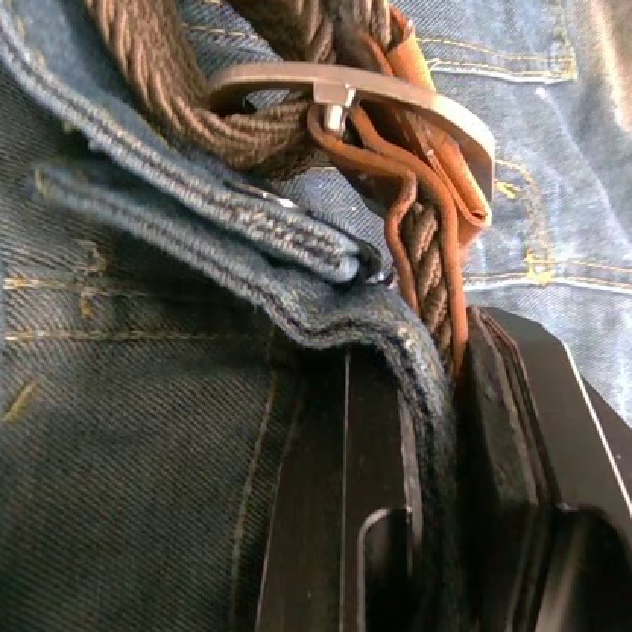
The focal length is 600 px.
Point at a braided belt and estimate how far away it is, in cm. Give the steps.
Pixel: (415, 152)
Edges: (266, 173), (402, 15)
Apparent span = sqrt((402 - 266)^2 + (173 - 15)^2) = 208 px
Actual span ≈ 3.0 cm
Depth = focal length * actual span / apparent span = 600 * 3.0 / 208 = 8.7 cm
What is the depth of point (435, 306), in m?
0.080
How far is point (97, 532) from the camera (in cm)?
7.8
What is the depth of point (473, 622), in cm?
6.6
